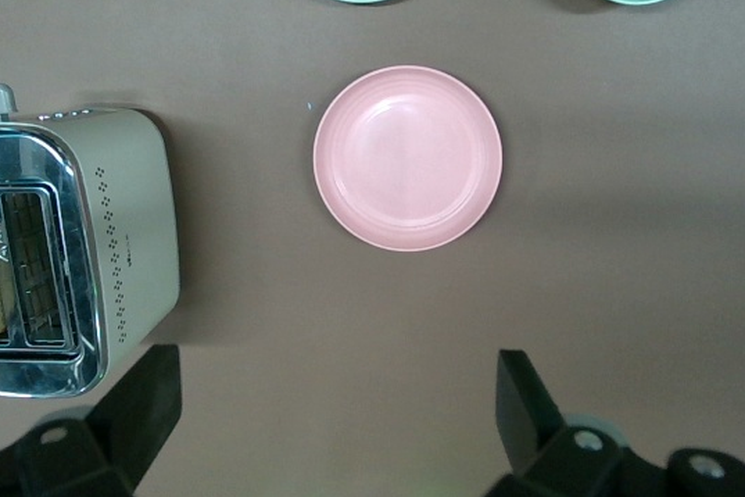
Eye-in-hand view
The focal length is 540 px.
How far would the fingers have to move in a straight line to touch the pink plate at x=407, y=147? 43 cm.
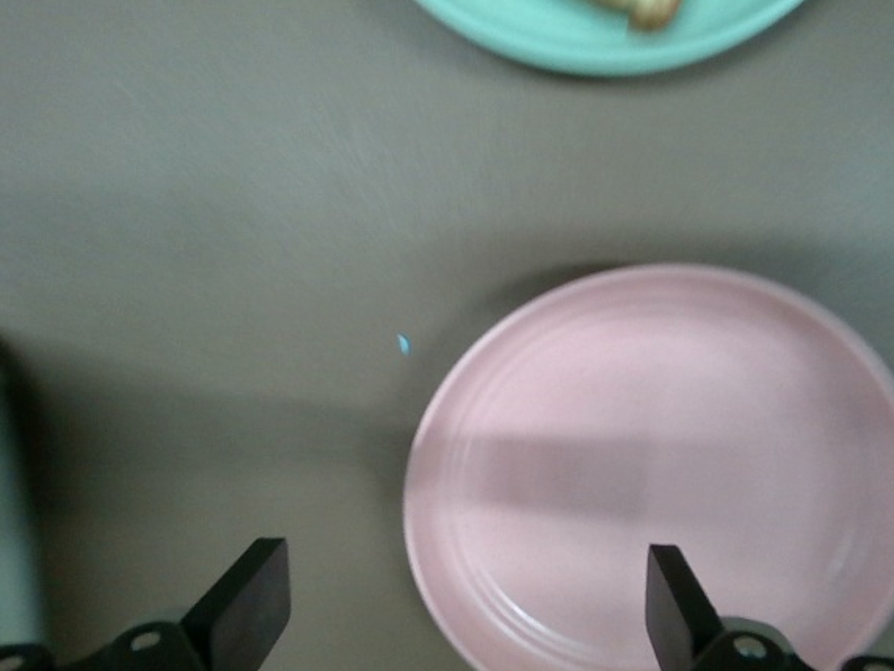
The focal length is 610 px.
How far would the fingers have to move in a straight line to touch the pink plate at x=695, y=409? 13 cm.
